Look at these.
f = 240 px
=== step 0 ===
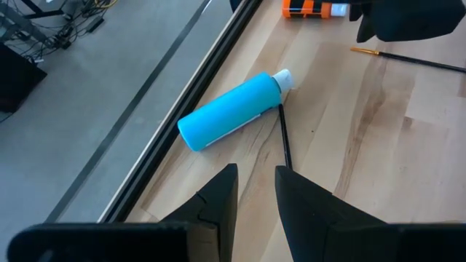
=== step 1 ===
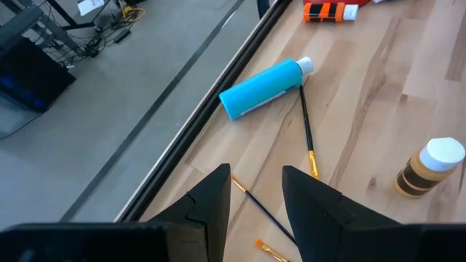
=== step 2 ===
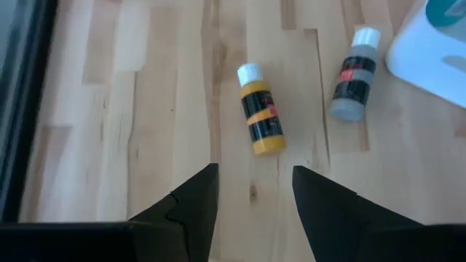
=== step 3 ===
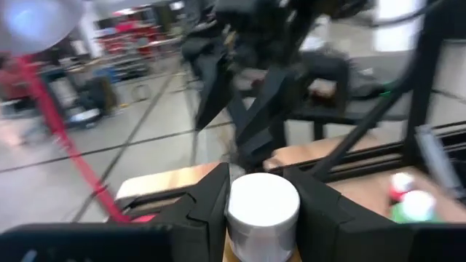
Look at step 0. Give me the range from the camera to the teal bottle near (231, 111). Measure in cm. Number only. 30.0
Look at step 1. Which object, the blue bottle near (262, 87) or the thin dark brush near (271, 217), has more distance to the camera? blue bottle
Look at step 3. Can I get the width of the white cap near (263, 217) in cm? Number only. 2.5
